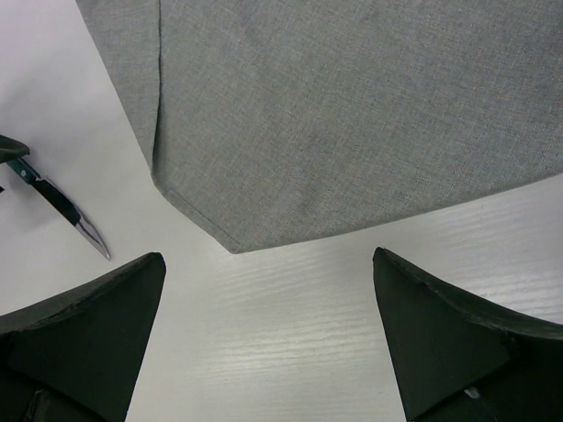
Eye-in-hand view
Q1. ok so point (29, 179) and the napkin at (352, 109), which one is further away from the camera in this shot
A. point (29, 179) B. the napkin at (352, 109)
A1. A

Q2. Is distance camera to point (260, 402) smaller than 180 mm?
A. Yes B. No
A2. B

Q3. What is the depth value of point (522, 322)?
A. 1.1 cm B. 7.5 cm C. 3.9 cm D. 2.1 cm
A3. B

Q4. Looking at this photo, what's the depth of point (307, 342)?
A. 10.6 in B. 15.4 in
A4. A

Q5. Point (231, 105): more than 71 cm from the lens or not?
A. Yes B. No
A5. B

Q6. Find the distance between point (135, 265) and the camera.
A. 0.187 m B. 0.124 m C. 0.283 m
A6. B

